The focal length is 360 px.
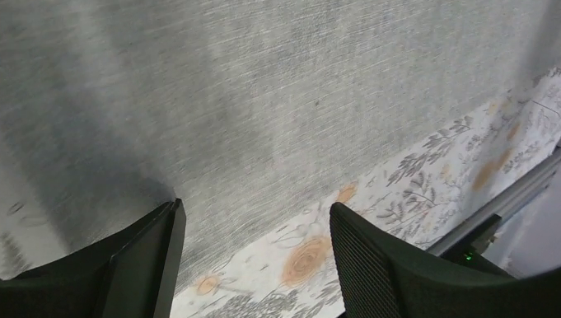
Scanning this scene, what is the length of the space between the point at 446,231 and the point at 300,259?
245 millimetres

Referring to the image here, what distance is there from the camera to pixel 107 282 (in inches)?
2.91

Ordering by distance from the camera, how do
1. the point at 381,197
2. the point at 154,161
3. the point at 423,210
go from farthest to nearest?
the point at 423,210
the point at 381,197
the point at 154,161

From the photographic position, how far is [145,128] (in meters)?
0.126

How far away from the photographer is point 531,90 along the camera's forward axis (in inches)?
14.28

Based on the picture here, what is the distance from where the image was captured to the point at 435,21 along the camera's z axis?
0.207 meters

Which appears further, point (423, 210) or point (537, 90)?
point (537, 90)

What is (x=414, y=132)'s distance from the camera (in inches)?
9.89

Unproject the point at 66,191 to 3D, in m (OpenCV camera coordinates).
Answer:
(-0.074, 0.011, 0.118)

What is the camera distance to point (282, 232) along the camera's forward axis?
0.209 meters

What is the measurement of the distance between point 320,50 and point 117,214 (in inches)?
4.37

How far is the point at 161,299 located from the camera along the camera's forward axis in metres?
0.113

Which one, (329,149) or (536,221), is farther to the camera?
(536,221)

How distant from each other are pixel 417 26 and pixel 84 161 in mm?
179

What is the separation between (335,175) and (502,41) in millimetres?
174

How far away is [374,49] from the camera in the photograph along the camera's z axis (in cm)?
18.5

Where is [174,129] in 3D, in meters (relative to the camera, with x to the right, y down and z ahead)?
(-0.041, -0.011, 0.133)

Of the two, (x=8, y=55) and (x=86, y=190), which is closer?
(x=8, y=55)

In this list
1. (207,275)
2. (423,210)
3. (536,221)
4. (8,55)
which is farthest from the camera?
(536,221)

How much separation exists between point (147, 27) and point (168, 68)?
0.015 m

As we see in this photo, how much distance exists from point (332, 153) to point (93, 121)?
0.128 metres

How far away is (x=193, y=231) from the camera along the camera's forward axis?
0.164 m

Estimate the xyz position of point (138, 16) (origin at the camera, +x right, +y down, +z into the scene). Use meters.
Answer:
(-0.044, -0.044, 0.107)
